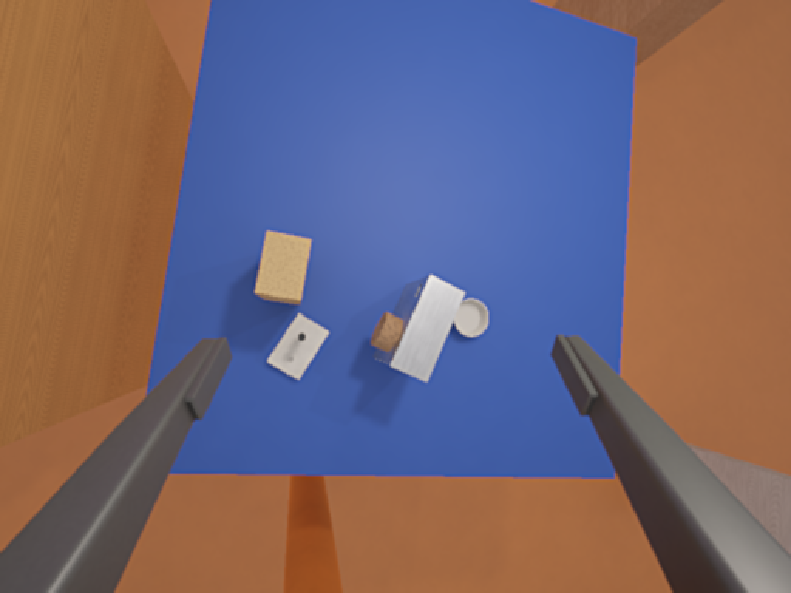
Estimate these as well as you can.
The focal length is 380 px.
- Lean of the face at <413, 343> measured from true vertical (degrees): 90°
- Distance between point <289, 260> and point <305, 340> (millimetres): 138 mm
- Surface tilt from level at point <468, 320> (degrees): 1°
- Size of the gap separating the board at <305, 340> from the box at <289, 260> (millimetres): 12 mm
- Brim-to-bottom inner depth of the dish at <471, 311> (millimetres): 15 mm
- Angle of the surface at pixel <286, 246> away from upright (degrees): 90°
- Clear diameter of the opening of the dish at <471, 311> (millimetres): 53 mm
